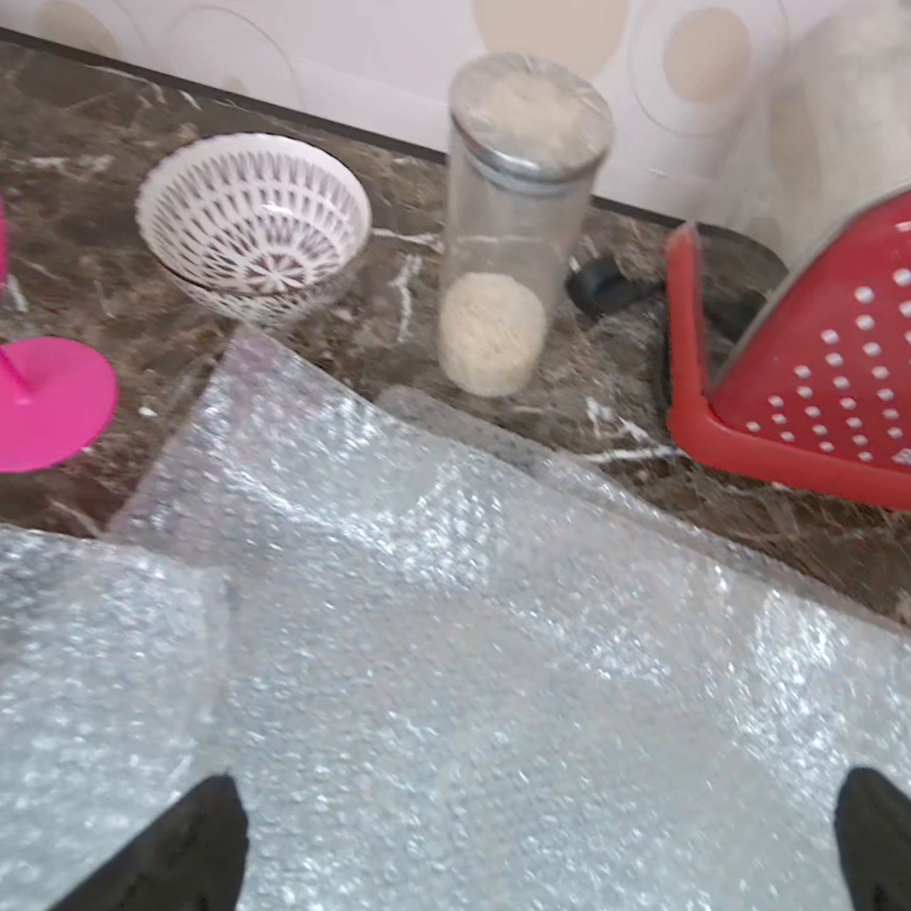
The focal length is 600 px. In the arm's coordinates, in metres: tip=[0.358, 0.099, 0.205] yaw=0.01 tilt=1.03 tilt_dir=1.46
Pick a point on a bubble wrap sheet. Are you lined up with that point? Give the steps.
Bubble wrap sheet: pixel (539, 729)
Going straight down, the gripper lands at: (456, 841)
Offset right in the picture ≈ 0.031 m
Offset up in the picture ≈ 0.039 m
Picture right, in the arm's axes = (cos(yaw), sin(yaw)) = (cos(0.01), sin(0.01)) = (1.000, 0.010)
Picture up, in the arm's axes = (-sin(yaw), cos(yaw)) = (-0.010, 1.000)
Move = offset right × picture right + offset up × picture up = 0.031 × (1.000, 0.010) + 0.039 × (-0.010, 1.000) = (0.031, 0.039) m
Goal = tip + move = (0.358, 0.099) + (0.031, 0.039) = (0.389, 0.138) m
Length of the move = √(0.031² + 0.039²) = 0.050 m
Lined up (within 0.02 m)? 0.050 ≥ 0.02, so no
